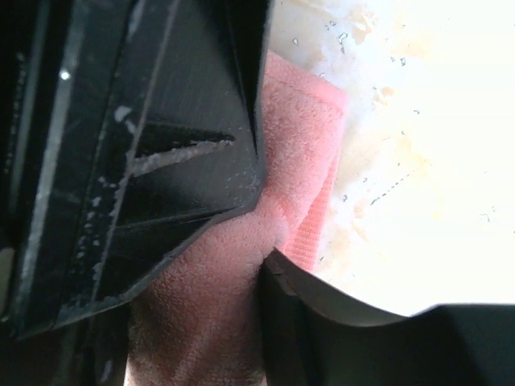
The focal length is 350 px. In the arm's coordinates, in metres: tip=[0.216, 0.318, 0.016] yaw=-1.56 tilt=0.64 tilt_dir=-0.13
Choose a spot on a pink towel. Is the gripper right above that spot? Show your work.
Pink towel: at (195, 345)
Where the gripper would land: (197, 243)
Gap right in the picture ~ -0.005 m
Gap up in the picture ~ -0.016 m
Picture right, in the arm's axes = (cos(yaw), sin(yaw)) = (cos(-1.56), sin(-1.56)) = (0.011, -1.000)
Picture up, in the arm's axes = (-sin(yaw), cos(yaw)) = (1.000, 0.011)
Move = gap right * picture right + gap up * picture up = -0.005 * (0.011, -1.000) + (-0.016) * (1.000, 0.011) = (-0.016, 0.005) m
Goal = tip + move = (0.216, 0.318) + (-0.016, 0.005) = (0.200, 0.323) m
Distance to move = sqrt((-0.016)**2 + 0.005**2) = 0.017 m
Lined up (within 0.02 m)? 0.017 < 0.02, so yes
